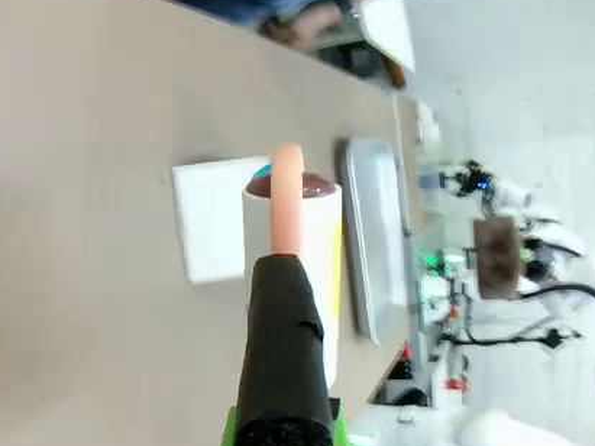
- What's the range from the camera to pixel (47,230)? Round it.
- About 31cm.
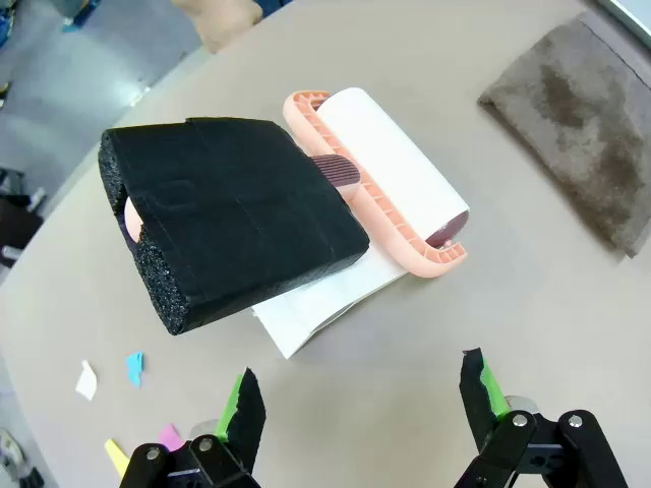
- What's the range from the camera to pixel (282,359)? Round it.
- About 24cm.
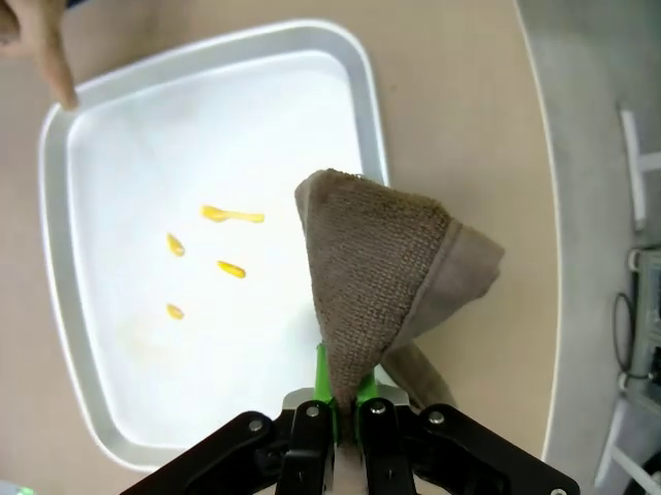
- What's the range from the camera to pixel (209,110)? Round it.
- About 28cm.
